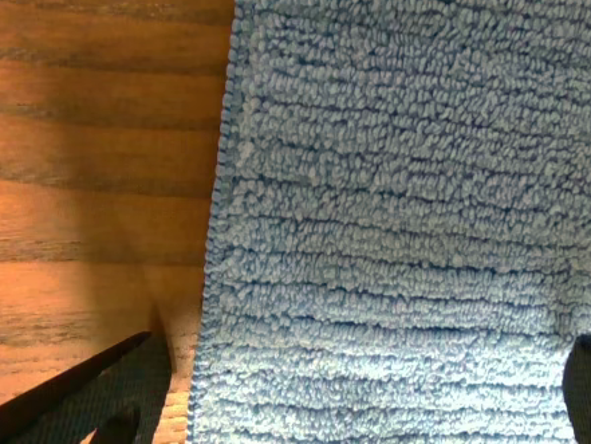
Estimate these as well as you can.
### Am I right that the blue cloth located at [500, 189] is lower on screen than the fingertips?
No

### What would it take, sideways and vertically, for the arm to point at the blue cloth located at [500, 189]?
Right by 30 millimetres; up by 35 millimetres

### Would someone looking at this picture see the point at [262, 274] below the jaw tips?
No

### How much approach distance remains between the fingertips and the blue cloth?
12 millimetres

